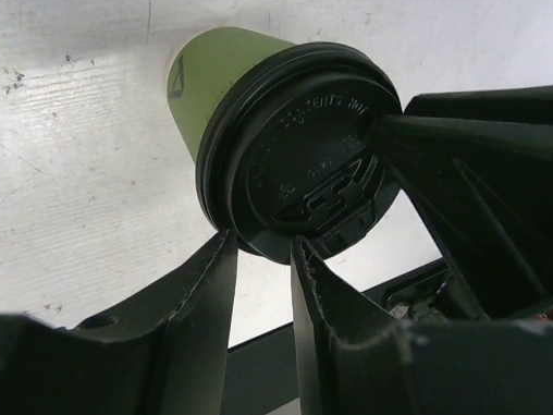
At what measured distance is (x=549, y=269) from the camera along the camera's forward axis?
121 millimetres

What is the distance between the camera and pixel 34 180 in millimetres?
229

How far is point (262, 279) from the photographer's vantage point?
0.363m

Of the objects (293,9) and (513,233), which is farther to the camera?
(293,9)

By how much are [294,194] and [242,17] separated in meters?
0.128

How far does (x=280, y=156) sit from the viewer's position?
5.79 inches

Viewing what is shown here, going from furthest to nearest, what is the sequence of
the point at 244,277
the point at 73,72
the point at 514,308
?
the point at 244,277, the point at 73,72, the point at 514,308

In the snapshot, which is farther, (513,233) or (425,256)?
(425,256)

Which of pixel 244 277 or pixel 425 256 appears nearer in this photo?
pixel 244 277

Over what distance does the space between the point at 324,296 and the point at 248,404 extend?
0.417 metres

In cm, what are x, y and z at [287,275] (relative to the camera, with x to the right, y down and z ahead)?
(1.0, 5.9, 37.6)

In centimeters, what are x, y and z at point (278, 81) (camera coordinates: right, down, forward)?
(0.1, -4.2, 14.0)

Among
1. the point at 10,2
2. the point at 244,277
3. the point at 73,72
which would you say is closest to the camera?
the point at 10,2

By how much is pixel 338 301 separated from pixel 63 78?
0.188 meters

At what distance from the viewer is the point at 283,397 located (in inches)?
19.17

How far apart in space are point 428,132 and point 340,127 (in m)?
0.031

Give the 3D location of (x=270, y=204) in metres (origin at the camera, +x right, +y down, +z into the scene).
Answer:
(-0.002, -0.001, 0.157)

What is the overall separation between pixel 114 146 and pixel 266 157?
0.429ft

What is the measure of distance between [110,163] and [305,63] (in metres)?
0.150

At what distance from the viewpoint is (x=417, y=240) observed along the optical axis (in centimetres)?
44.4

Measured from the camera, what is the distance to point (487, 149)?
0.124 meters

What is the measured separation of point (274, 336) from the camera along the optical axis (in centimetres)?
41.5

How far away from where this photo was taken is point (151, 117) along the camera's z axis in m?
0.241
